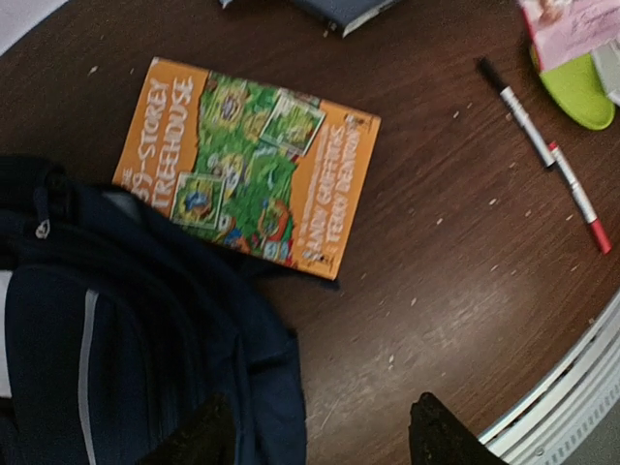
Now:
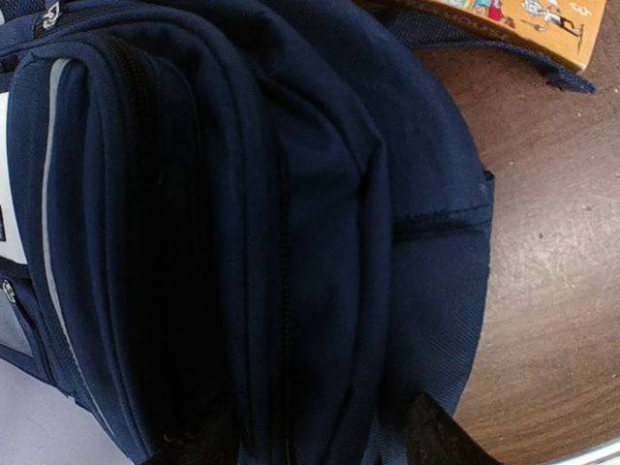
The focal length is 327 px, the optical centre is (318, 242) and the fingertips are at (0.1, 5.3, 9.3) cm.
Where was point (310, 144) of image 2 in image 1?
[212, 341]
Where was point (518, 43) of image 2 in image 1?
[301, 273]
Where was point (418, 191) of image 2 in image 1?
[257, 351]
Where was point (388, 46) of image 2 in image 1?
[242, 288]
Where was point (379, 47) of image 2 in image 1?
[238, 289]
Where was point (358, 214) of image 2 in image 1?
[232, 366]
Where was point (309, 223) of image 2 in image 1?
[215, 369]
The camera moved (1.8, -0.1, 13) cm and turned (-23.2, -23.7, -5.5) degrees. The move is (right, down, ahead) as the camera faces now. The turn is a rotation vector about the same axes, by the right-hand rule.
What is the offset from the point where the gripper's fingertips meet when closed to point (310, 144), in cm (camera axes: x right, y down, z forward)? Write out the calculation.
Same point in image 1: (212, 341)
Lens distortion: too large to triangulate
Depth ≈ 8.7 cm
Right of the camera = (x − centre x) × depth / focal length = (310 − 318) × 8.7 / 327 = -0.2 cm
Down from the camera = (y − centre y) × depth / focal length = (144 − 242) × 8.7 / 327 = -2.6 cm
From the fingertips = (right, down, depth) − fingertips = (-0.2, -2.6, 8.7) − (0.1, 5.3, 9.3) = (-0.3, -7.9, -0.6) cm
Between the fingers? no
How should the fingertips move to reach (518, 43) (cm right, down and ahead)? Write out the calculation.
Same point in image 1: (301, 273)
Lens distortion: too large to triangulate
Depth ≈ 8.3 cm
Right of the camera ≈ 6.9 cm
Down from the camera ≈ -6.9 cm
From the fingertips = (right, down, depth) − fingertips = (6.9, -6.9, 8.3) − (0.1, 5.3, 9.3) = (6.8, -12.2, -1.0) cm
Between the fingers? no
